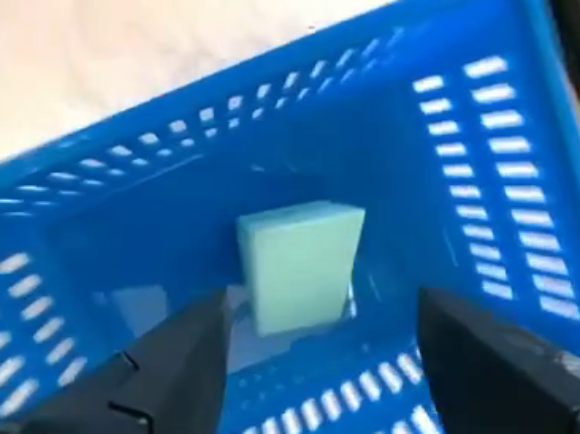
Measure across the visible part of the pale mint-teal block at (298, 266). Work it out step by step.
Actual size ≈ 3.3 cm
Opposite edges: (246, 277), (353, 256)
Size in the image = √((353 − 246)² + (277 − 256)²) = 109 px
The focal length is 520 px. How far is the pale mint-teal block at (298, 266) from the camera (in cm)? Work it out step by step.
Distance from the camera = focal length × actual size ÷ size in the image = 520 × 3.3 ÷ 109 = 15.7 cm
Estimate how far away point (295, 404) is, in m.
0.173
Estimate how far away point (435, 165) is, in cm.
17.7
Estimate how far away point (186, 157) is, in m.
0.163
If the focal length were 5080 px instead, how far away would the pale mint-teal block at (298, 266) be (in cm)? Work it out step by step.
Distance from the camera = focal length × actual size ÷ size in the image = 5080 × 3.3 ÷ 109 = 153.8 cm
